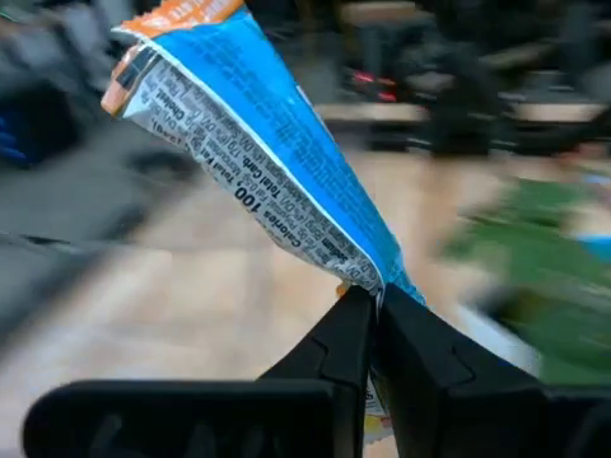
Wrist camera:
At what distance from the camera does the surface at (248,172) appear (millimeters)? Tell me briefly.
About 92 mm from the camera.
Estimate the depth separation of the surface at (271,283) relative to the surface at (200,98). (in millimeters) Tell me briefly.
320 mm, approximately.
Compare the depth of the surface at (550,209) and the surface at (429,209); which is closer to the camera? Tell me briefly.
The surface at (550,209) is closer to the camera.
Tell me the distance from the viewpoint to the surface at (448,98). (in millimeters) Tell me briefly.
I'd say 398 mm.
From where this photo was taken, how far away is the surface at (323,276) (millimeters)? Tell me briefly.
That's 406 mm.
